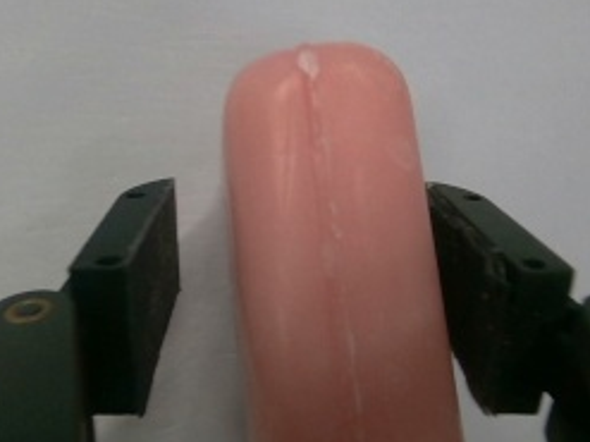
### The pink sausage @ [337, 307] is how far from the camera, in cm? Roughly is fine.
Roughly 6 cm.

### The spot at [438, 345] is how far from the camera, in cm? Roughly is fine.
Roughly 7 cm.

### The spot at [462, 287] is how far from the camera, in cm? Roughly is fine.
Roughly 9 cm.

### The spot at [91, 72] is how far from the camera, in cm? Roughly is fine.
Roughly 13 cm.

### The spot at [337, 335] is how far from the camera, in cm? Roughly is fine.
Roughly 6 cm.

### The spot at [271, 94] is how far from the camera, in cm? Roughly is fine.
Roughly 8 cm.

